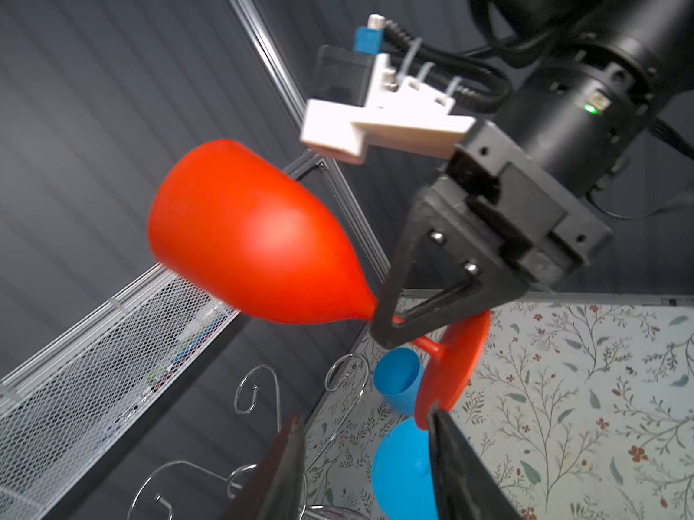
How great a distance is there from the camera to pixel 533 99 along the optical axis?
0.414ft

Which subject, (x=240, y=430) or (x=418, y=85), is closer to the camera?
(x=418, y=85)

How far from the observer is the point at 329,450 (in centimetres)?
62.0

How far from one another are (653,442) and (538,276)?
471 millimetres

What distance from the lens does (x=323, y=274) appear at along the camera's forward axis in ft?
0.477

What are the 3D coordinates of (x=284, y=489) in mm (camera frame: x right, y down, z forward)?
(-15, 53, 72)

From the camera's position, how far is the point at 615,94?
11.1cm

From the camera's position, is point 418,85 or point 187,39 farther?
point 187,39

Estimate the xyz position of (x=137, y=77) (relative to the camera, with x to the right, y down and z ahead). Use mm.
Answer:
(-353, -290, 521)

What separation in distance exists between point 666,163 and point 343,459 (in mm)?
732

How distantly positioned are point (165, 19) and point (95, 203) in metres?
0.344

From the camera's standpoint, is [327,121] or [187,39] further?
[187,39]

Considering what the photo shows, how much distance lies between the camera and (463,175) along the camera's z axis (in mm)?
122

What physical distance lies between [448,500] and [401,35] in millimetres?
185

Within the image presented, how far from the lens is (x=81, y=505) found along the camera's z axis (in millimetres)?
458

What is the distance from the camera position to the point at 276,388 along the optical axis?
26.87 inches

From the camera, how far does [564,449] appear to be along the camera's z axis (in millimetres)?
407
